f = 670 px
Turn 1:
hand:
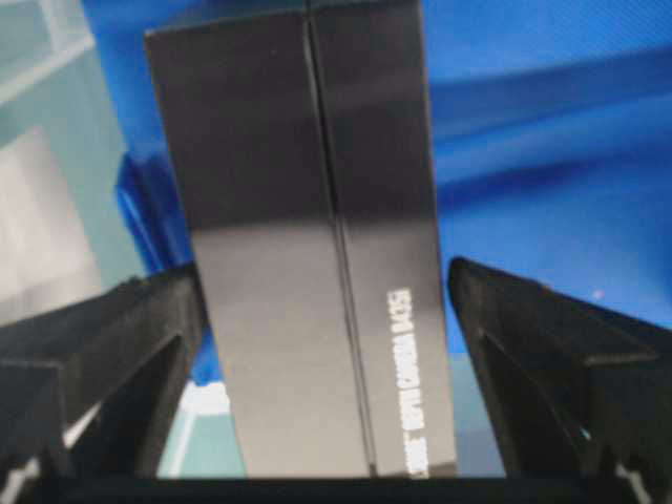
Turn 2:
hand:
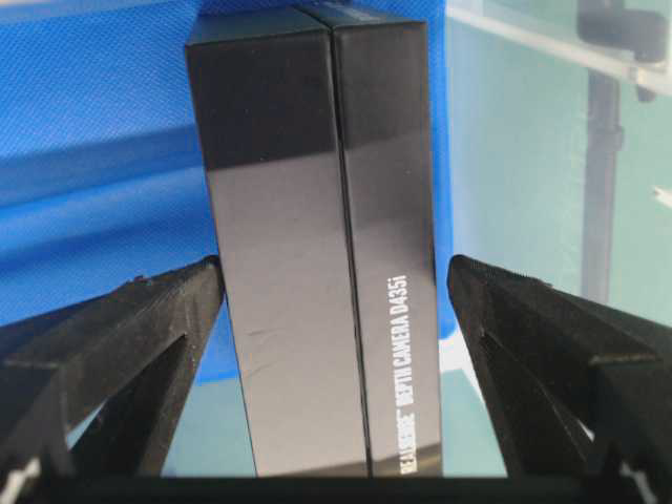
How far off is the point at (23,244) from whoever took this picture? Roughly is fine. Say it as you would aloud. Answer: two hundred thirty-three millimetres
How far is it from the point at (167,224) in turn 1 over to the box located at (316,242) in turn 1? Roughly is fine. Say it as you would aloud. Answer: ninety-six millimetres
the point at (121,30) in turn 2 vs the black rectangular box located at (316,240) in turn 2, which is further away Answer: the point at (121,30) in turn 2
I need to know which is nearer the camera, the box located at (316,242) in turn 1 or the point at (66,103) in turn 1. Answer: the box located at (316,242) in turn 1
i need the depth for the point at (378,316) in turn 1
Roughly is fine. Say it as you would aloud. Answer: one hundred forty-seven millimetres
